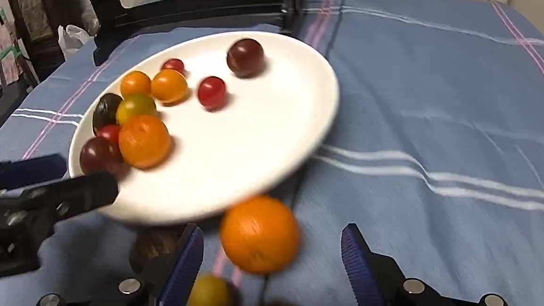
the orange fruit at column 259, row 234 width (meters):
0.043
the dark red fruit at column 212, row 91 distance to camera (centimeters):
26.4
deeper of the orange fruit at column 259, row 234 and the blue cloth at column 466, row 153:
blue cloth
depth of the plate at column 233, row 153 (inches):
9.2
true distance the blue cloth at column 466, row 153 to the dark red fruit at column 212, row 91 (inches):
9.2
